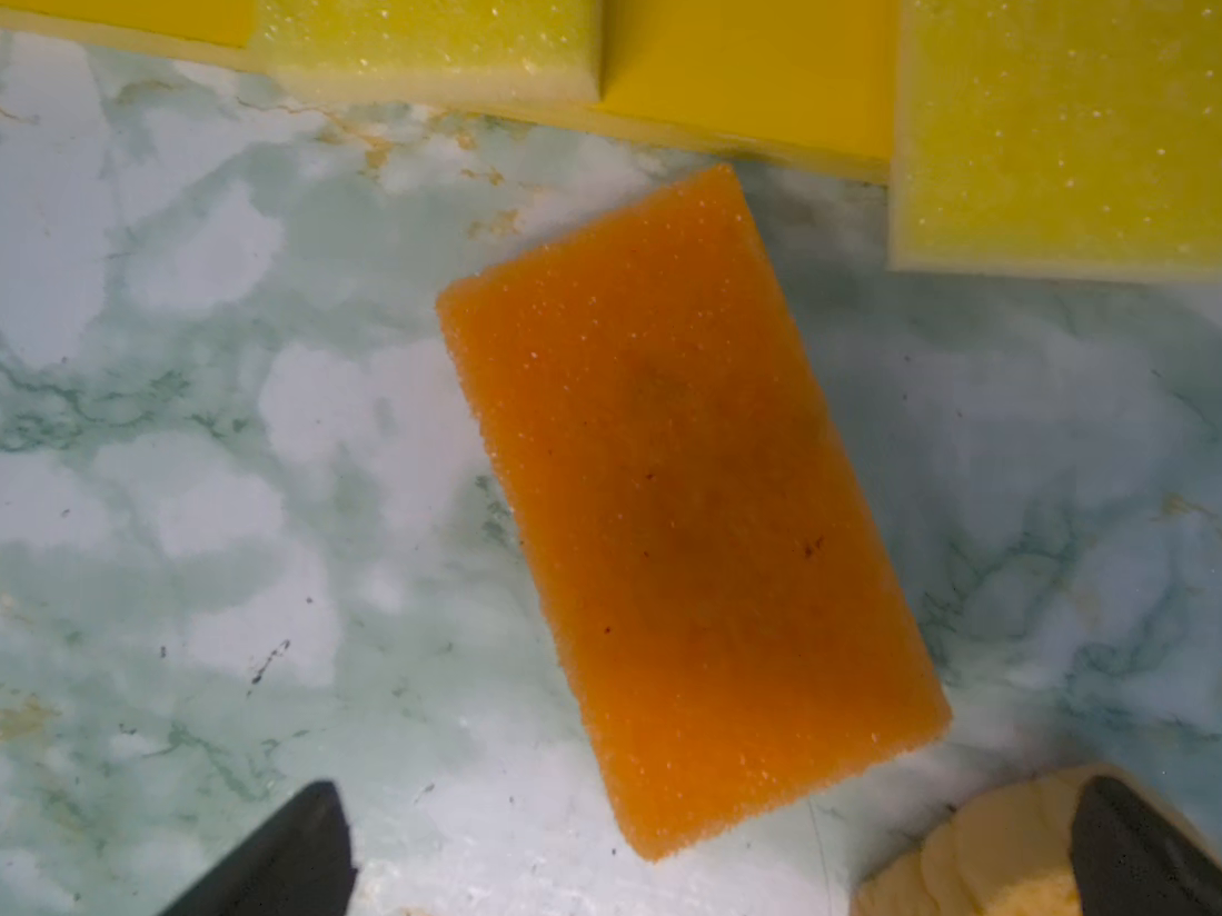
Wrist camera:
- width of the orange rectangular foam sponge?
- ~68 millimeters
